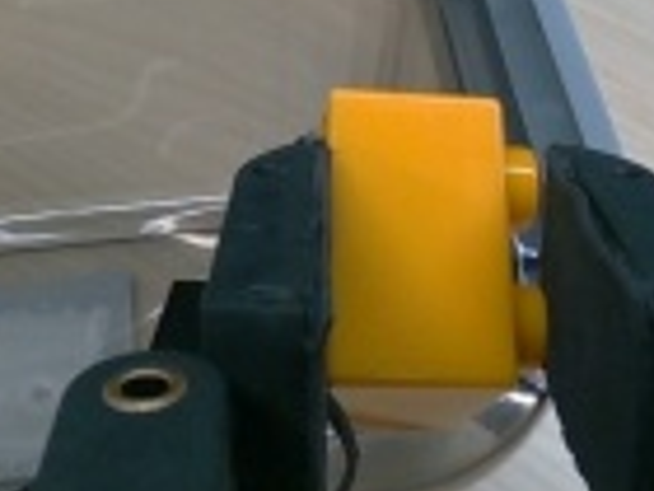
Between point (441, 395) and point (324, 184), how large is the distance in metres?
0.024

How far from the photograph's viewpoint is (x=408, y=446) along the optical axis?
0.150 meters

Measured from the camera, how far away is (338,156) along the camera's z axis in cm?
11.2

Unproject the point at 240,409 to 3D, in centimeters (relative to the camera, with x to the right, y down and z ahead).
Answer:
(-0.6, 1.2, 7.6)

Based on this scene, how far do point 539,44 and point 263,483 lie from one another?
0.502ft

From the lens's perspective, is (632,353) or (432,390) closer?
(632,353)

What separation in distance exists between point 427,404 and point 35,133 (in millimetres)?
227

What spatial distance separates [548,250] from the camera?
10.1 cm

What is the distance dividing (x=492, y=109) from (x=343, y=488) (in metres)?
0.062

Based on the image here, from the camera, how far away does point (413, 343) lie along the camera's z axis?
0.101 meters

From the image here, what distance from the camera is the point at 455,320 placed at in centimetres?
10.2

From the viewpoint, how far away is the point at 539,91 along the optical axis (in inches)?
7.96

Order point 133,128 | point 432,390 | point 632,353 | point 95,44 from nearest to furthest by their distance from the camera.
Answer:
1. point 632,353
2. point 432,390
3. point 95,44
4. point 133,128

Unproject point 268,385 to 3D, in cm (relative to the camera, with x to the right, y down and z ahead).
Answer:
(-0.4, 1.0, 7.5)

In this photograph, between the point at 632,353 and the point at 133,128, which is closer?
the point at 632,353

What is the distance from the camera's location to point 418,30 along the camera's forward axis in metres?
0.230

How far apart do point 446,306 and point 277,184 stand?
0.022 m

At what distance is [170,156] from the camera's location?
0.320 meters

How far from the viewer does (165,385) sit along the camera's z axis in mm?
73

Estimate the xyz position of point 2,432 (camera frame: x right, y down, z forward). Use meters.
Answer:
(-0.091, 0.052, 0.293)

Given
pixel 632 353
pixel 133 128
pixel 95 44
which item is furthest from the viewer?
pixel 133 128
